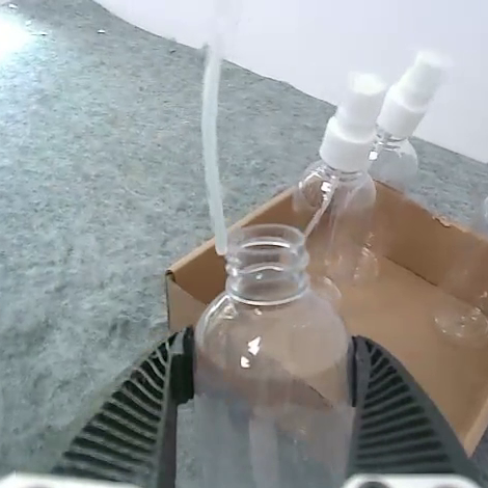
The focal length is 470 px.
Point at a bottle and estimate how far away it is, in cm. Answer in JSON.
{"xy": [272, 343], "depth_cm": 11.8}
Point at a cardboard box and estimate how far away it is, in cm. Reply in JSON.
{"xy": [466, 381], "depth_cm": 27.0}
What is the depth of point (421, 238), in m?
0.32
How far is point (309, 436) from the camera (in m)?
0.12
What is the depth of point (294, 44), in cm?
48.8
